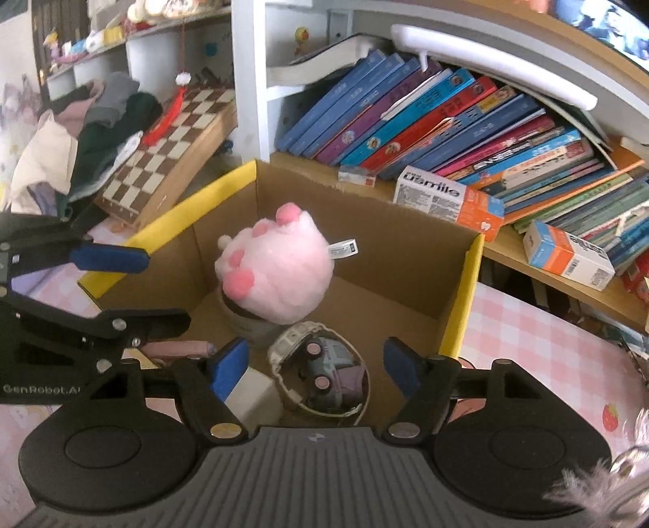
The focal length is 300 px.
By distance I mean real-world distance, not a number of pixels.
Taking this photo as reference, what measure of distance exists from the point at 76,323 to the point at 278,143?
448mm

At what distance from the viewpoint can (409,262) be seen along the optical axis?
27.4cm

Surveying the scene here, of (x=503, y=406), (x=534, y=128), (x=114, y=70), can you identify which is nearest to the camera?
(x=503, y=406)

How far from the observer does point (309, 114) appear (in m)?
0.420

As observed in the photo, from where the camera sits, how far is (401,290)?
30.2cm

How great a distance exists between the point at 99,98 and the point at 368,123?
1.613 feet

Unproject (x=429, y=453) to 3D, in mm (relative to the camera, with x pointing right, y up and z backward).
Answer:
(22, -35, -47)

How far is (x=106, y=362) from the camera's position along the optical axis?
0.320ft

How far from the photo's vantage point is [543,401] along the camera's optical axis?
0.178 ft

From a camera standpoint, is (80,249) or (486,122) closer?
(80,249)

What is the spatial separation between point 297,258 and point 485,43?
0.483 m

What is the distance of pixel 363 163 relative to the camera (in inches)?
16.76

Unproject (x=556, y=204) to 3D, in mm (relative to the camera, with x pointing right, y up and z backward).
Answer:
(328, 90, -307)

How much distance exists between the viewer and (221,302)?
0.258 metres

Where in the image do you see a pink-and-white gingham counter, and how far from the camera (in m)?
[539,346], 0.274 m

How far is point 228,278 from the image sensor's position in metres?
0.202

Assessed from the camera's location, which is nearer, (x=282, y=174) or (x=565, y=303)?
(x=282, y=174)

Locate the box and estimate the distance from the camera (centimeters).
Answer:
(463, 293), 18.7 centimeters

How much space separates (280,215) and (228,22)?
699 mm
